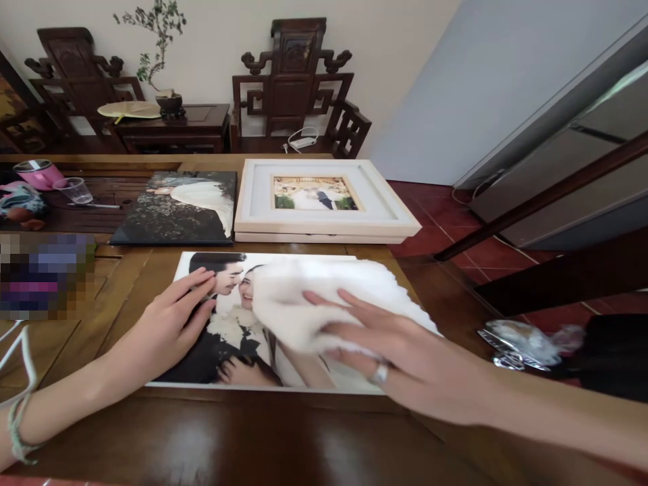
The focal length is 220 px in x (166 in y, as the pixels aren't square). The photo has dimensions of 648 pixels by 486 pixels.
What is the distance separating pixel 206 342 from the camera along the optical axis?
7.66 inches

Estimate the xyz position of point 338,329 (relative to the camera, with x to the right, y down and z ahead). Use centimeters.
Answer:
(0.9, 8.8, 17.8)

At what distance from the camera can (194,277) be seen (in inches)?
8.56

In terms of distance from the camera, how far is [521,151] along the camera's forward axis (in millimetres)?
2121

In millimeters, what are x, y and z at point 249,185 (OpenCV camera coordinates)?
(-129, -138, 370)

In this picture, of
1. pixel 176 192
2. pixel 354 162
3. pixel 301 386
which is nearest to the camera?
pixel 301 386

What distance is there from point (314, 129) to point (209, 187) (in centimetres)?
106.9

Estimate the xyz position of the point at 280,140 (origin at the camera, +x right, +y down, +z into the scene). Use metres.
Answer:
(-0.234, -0.737, 1.190)

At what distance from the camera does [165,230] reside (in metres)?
0.287

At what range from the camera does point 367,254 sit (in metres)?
0.386

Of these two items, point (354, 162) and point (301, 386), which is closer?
point (301, 386)

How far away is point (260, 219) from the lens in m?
0.312

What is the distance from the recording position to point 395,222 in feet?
1.215

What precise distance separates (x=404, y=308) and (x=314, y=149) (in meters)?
1.253

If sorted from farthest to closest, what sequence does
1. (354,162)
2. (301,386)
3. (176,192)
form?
(354,162)
(176,192)
(301,386)

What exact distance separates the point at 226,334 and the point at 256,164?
0.410 meters

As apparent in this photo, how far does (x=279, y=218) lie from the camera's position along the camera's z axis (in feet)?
1.065

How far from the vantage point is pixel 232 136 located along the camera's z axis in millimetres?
834

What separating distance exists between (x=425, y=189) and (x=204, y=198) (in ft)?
7.736

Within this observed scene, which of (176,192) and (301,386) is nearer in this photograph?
(301,386)

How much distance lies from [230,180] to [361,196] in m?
0.268

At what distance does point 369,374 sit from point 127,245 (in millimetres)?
376
